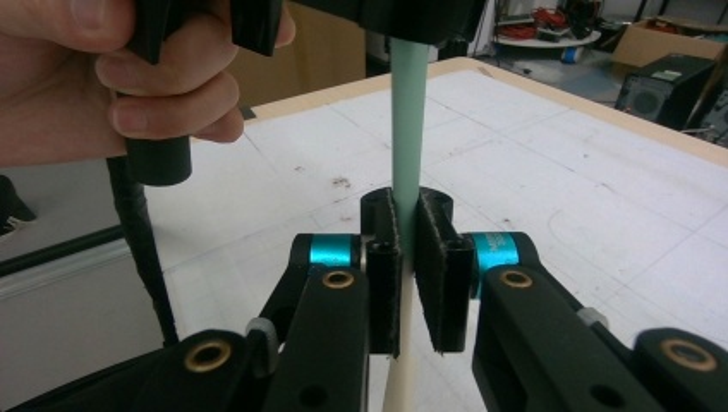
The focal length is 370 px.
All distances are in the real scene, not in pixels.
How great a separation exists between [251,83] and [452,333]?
1879 mm

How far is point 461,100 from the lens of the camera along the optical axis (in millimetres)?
520

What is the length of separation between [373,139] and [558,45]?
267.3 centimetres

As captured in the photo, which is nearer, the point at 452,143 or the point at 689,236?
the point at 689,236

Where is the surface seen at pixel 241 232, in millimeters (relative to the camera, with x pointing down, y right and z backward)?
(23, -103, -313)

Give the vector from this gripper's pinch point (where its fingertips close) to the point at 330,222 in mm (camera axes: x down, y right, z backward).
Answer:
(8, -38, -208)

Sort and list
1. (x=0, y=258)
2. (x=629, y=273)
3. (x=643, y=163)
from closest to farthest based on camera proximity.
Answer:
(x=629, y=273) → (x=643, y=163) → (x=0, y=258)

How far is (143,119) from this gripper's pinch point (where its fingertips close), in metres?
0.10

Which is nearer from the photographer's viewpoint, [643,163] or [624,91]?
[643,163]

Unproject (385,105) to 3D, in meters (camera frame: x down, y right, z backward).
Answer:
(-0.136, 0.029, -0.511)

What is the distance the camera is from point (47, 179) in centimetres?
144.4

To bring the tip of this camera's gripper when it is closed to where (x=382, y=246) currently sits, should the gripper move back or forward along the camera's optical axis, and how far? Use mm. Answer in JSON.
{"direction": "back", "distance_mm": 32}

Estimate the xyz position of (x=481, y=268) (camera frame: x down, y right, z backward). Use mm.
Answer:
(14, 25, -80)

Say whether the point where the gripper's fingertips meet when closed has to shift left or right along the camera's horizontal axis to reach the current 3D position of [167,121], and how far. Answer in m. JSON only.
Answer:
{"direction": "left", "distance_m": 0.085}

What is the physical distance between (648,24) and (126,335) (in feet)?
10.11

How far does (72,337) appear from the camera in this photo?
34.75 inches

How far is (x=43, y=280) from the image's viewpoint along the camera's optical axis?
3.339 ft

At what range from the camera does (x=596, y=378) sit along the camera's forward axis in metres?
0.05

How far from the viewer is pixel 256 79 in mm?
1772

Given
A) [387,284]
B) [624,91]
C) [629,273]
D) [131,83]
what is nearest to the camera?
[387,284]

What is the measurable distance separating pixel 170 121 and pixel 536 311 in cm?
14.2

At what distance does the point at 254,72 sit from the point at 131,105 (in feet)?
5.81

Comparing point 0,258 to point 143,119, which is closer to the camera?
point 143,119

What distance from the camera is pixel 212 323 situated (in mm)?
244

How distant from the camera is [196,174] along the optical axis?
38.5 centimetres

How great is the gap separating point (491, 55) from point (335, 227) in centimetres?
280.5

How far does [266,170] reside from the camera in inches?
15.28
